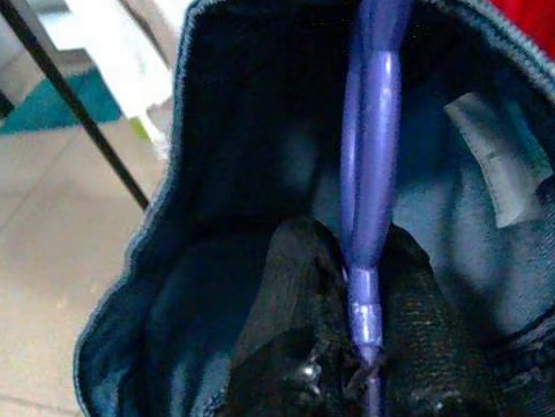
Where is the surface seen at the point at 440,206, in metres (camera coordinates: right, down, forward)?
(0.043, -0.001, 0.120)

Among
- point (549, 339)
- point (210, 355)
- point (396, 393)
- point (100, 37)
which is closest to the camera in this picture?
point (396, 393)

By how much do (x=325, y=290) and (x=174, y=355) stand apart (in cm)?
10.8

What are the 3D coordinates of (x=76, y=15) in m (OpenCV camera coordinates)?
(-0.228, -0.220, 0.538)

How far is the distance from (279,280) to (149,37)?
1.772ft

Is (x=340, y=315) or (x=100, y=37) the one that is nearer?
(x=340, y=315)

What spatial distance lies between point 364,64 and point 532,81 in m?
0.024

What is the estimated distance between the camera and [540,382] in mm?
112

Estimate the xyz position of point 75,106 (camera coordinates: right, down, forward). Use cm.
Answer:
(-31.0, -15.7, 73.1)

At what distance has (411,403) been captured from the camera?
5.6 centimetres

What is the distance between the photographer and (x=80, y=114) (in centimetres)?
74.3

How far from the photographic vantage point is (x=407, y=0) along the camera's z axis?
0.061 meters

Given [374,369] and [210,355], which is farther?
[210,355]

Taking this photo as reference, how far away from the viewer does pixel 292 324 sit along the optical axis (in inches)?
2.45

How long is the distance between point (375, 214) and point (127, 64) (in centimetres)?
53.9

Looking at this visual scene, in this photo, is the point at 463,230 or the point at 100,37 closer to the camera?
the point at 463,230

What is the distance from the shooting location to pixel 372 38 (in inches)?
2.53

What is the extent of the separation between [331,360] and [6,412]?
106.9cm

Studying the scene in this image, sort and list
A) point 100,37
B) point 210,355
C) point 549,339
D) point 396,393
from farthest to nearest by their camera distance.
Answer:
point 100,37 > point 210,355 > point 549,339 > point 396,393

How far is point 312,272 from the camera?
69 mm

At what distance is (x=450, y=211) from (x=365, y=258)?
5.9 cm

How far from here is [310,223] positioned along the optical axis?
0.079m

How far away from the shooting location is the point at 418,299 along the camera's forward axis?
0.215ft
